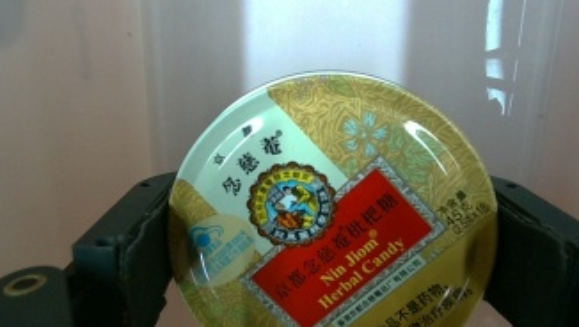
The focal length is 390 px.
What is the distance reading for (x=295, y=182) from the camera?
0.069 m

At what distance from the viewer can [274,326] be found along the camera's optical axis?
0.242ft

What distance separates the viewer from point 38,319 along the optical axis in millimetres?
53

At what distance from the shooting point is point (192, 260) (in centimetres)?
7.5

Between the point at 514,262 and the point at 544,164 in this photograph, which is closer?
the point at 514,262

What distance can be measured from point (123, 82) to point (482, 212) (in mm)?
126

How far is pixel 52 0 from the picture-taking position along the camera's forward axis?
136mm

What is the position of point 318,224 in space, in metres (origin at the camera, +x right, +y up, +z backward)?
(0.005, -0.011, -0.070)

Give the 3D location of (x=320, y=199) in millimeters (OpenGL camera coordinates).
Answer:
(6, -7, -69)

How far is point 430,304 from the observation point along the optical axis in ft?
0.234

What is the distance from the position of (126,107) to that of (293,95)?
9.8 centimetres

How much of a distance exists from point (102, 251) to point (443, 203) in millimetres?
59

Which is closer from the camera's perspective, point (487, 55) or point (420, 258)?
point (420, 258)

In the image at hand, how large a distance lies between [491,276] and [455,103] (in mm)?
78

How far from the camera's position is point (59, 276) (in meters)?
0.062

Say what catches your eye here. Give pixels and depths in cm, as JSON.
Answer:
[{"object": "round gold candy tin", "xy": [329, 224], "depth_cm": 7.0}]

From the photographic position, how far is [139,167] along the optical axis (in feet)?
0.486
